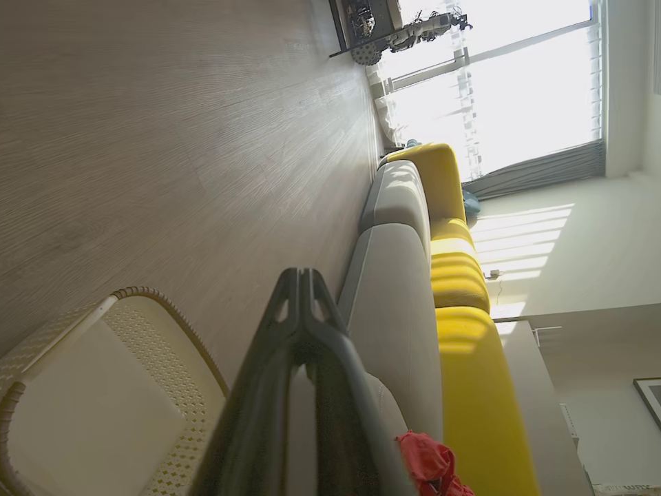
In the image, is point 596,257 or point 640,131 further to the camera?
point 640,131

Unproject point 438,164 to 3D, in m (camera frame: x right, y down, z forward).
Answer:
(0.942, -0.739, 2.999)

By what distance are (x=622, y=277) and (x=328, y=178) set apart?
7.334 ft

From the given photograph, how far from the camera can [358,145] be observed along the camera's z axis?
2532 mm

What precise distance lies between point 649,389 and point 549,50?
3.107 meters

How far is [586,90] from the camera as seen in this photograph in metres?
3.429

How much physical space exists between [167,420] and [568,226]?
11.690ft

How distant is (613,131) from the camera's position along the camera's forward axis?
11.399ft

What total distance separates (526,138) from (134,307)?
4273 mm

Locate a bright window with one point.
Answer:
(527, 89)

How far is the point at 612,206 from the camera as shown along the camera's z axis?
3.221 meters

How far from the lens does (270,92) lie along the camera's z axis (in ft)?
4.011

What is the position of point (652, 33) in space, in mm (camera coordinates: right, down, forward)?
(2970, -1976, 3014)

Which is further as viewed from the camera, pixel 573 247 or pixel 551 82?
pixel 551 82

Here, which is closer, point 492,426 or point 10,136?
point 10,136

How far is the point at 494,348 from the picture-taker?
1777 mm

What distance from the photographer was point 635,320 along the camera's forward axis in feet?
7.272

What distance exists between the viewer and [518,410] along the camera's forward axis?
1.493 m
